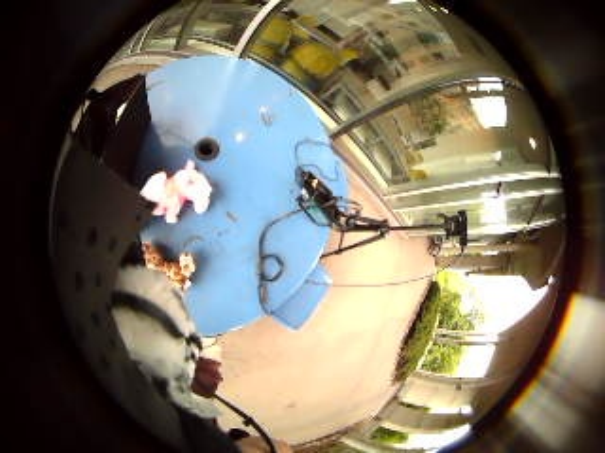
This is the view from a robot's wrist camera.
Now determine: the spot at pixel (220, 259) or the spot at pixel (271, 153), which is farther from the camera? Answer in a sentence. Comparing the spot at pixel (271, 153) and the spot at pixel (220, 259), the more distant object is the spot at pixel (271, 153).
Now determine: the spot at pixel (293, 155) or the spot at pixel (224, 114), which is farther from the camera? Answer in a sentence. Comparing the spot at pixel (224, 114) and the spot at pixel (293, 155), the more distant object is the spot at pixel (293, 155).
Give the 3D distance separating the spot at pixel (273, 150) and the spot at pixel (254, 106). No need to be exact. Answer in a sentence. Between the spot at pixel (273, 150) and the spot at pixel (254, 106), the distance is 19 cm.
